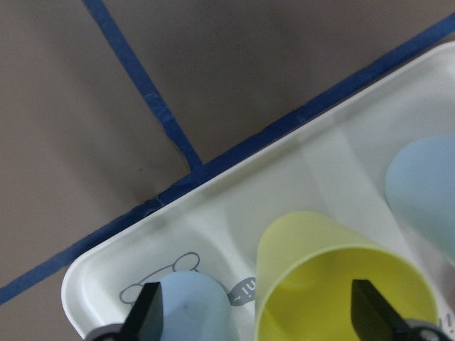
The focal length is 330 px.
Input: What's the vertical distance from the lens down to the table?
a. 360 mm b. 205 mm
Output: b. 205 mm
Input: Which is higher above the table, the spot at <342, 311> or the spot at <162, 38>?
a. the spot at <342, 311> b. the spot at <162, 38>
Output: a. the spot at <342, 311>
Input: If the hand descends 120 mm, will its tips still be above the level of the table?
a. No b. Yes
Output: a. No
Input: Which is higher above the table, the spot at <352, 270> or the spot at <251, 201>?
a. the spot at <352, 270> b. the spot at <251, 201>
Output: a. the spot at <352, 270>
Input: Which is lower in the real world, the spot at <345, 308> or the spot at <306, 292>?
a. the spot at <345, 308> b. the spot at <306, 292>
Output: b. the spot at <306, 292>
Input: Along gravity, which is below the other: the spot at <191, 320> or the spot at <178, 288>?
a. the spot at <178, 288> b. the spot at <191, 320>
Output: a. the spot at <178, 288>
